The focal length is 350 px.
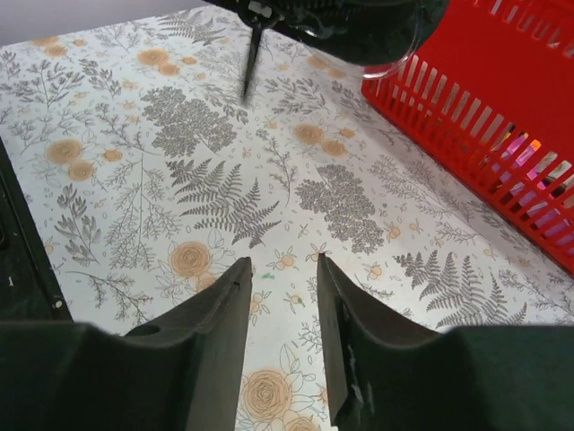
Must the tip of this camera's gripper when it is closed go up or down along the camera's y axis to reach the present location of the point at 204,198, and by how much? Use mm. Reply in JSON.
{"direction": "up", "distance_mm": 42}

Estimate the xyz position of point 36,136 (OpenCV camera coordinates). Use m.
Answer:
(-0.305, -0.100, 0.423)

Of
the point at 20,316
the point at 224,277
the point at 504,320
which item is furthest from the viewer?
the point at 504,320

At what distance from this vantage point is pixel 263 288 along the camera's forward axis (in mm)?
344

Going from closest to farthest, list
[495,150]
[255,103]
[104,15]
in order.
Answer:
1. [495,150]
2. [255,103]
3. [104,15]

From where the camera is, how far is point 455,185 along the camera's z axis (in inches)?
17.89

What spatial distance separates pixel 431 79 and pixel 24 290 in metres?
0.483

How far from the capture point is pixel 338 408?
86 millimetres

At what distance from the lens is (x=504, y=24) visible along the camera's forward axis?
321 mm

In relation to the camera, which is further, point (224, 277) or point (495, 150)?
point (495, 150)

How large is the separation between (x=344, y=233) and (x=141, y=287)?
0.710ft

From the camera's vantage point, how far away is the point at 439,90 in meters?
0.417

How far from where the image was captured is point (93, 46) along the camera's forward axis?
1.776 ft

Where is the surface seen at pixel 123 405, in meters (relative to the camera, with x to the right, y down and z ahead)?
(-0.019, 0.022, 0.041)

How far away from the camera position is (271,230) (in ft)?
1.259

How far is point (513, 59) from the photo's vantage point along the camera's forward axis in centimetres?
32.9

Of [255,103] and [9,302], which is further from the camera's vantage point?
[255,103]

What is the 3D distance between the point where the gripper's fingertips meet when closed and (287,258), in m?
0.218

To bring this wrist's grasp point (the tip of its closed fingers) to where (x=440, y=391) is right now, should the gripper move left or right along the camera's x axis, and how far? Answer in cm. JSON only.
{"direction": "right", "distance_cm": 1.7}

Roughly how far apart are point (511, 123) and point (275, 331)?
32.0 centimetres

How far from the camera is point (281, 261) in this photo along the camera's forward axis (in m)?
0.363

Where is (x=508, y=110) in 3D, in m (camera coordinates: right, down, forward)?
(0.226, -0.111, 0.356)

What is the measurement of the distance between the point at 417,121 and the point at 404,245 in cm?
17.7

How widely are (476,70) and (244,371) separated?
0.373 meters

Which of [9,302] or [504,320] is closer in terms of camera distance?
[9,302]

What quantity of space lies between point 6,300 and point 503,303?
0.481 meters

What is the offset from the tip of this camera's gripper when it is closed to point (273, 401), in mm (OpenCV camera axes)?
(-10, 131, 139)
